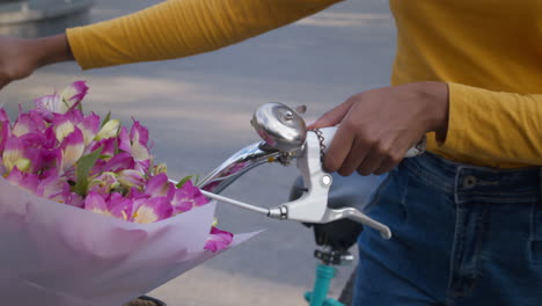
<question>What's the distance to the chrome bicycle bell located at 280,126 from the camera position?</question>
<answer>approx. 4.5 feet</answer>
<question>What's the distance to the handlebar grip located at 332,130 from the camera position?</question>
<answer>approx. 4.7 feet</answer>
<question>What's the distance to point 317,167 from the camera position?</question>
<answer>approx. 4.7 feet</answer>
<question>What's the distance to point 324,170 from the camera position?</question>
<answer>approx. 4.7 feet</answer>
